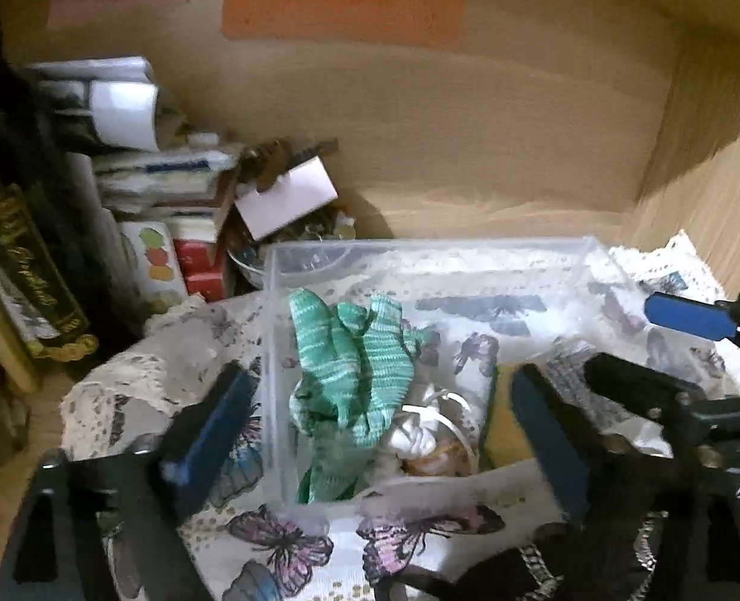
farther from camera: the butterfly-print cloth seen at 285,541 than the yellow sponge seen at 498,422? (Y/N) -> N
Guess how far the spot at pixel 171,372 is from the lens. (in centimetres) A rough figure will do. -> 17 cm
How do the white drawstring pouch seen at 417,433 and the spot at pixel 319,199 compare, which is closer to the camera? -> the white drawstring pouch seen at 417,433
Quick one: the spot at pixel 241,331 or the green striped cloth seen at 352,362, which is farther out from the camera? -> the spot at pixel 241,331
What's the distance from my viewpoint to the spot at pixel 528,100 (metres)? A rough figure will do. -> 0.31 m
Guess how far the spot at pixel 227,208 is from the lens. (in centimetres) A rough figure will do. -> 24 cm
